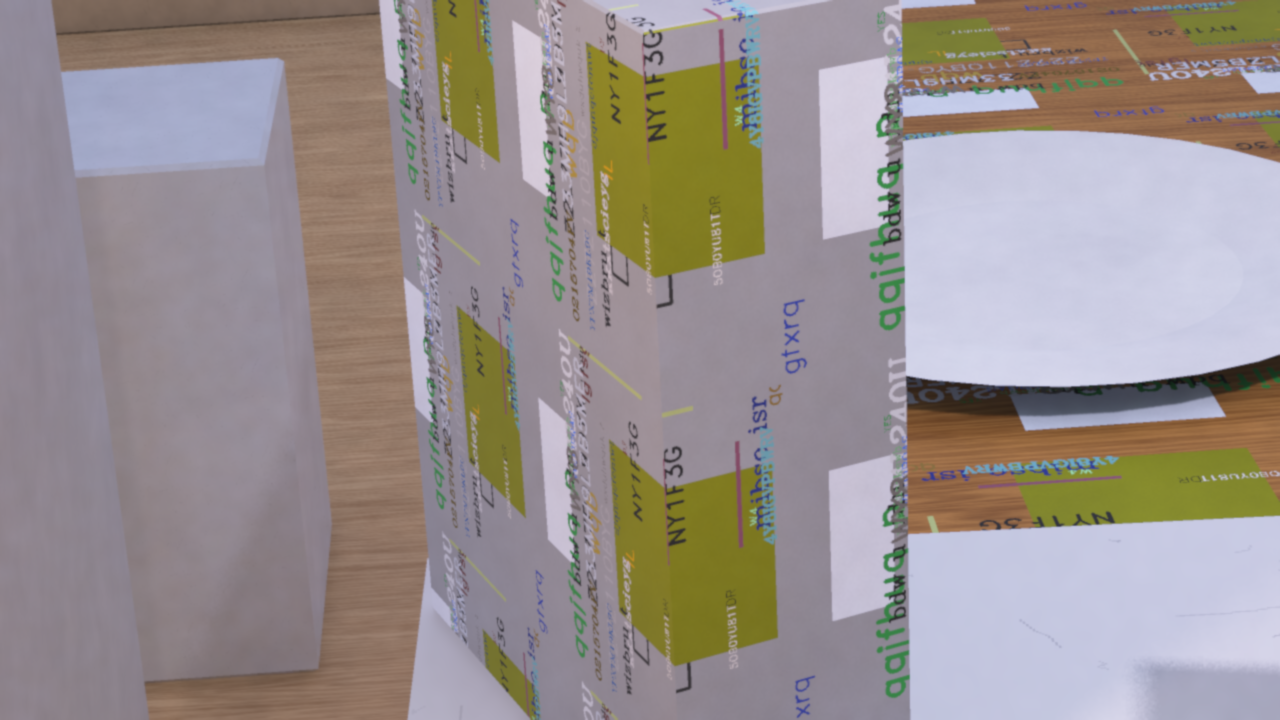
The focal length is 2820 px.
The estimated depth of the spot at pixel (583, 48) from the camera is 0.651 m.
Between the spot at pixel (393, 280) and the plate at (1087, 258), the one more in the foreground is the plate at (1087, 258).
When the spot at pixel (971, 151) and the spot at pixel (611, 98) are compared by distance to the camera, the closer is the spot at pixel (611, 98).
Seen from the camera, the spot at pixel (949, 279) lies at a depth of 1.074 m.
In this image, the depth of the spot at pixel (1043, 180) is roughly 1.157 m.
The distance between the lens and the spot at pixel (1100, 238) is 1.105 m.
